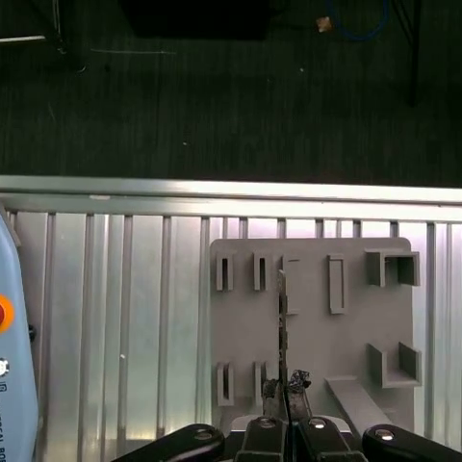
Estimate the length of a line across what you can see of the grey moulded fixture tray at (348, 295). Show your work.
Physical span: about 20.5 cm
Edge pixels: (212, 337), (412, 335)
Span in the image = sqrt((412 - 212)^2 + (337 - 335)^2) = 200 px
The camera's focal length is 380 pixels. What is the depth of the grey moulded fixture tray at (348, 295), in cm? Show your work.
Depth = focal length * physical span / span in the image = 380 * 20.5 / 200 = 39.0 cm
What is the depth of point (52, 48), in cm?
119.0
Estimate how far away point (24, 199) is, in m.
0.39
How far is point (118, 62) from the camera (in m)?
1.19
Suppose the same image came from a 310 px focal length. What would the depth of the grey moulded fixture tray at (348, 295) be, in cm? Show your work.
Depth = focal length * physical span / span in the image = 310 * 20.5 / 200 = 31.8 cm
